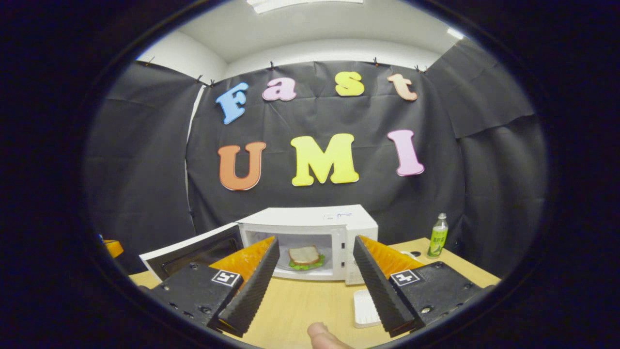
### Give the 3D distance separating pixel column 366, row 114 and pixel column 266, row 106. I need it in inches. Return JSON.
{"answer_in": 25.0}

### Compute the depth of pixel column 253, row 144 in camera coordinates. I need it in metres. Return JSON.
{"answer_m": 0.862}

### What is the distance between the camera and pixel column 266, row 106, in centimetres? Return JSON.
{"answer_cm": 87.6}

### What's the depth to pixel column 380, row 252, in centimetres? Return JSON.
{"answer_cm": 10.3}

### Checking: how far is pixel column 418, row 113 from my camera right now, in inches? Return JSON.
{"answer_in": 28.8}

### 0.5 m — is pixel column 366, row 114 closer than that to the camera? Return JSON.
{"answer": false}

